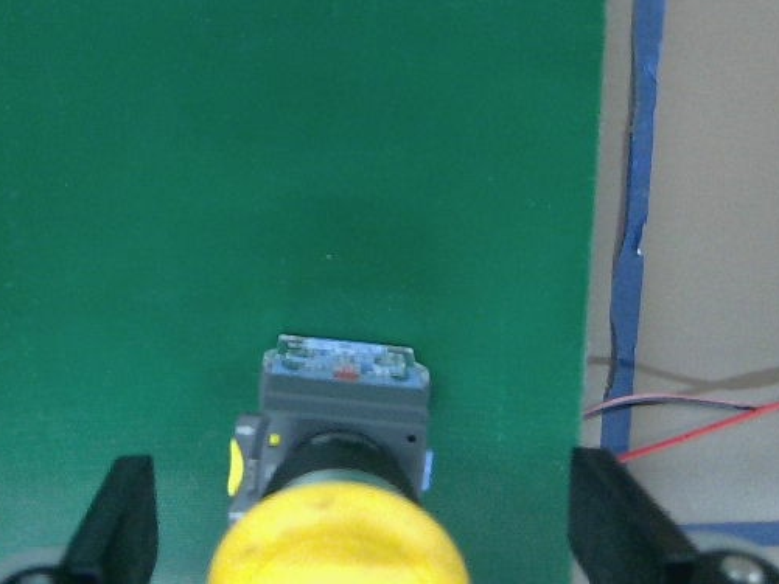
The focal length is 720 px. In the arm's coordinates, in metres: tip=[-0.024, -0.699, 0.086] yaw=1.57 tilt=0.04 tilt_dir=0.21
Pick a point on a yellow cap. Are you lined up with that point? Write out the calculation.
Yellow cap: pixel (321, 533)
Going straight down, the gripper lands at: (358, 471)
Offset right in the picture ≈ -0.009 m
Offset up in the picture ≈ 0.007 m, after correcting for the viewing angle (in raw pixels, the point is below the landing spot)
Picture right, in the arm's axes = (cos(yaw), sin(yaw)) = (cos(1.57), sin(1.57)) = (0.001, 1.000)
Picture up, in the arm's axes = (-sin(yaw), cos(yaw)) = (-1.000, 0.001)
Move = offset right × picture right + offset up × picture up = -0.009 × (0.001, 1.000) + 0.007 × (-1.000, 0.001) = (-0.007, -0.009) m
New position = tip + move = (-0.024, -0.699) + (-0.007, -0.009) = (-0.031, -0.708) m
Distance to move = √((-0.007)² + (-0.009)²) = 0.011 m
Lined up (within 0.02 m)? 0.011 < 0.02, so yes
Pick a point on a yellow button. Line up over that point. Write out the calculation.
Yellow button: pixel (234, 482)
Going straight down, the gripper lands at: (358, 471)
Offset right in the picture ≈ -0.028 m
Offset up in the picture ≈ -0.007 m
Picture right, in the arm's axes = (cos(yaw), sin(yaw)) = (cos(1.57), sin(1.57)) = (0.001, 1.000)
Picture up, in the arm's axes = (-sin(yaw), cos(yaw)) = (-1.000, 0.001)
Move = offset right × picture right + offset up × picture up = -0.028 × (0.001, 1.000) + (-0.007) × (-1.000, 0.001) = (0.007, -0.028) m
New position = tip + move = (-0.024, -0.699) + (0.007, -0.028) = (-0.017, -0.727) m
Distance to move = √(0.007² + (-0.028)²) = 0.029 m
Already lined up (within 0.02 m)? 0.029 ≥ 0.02, so no
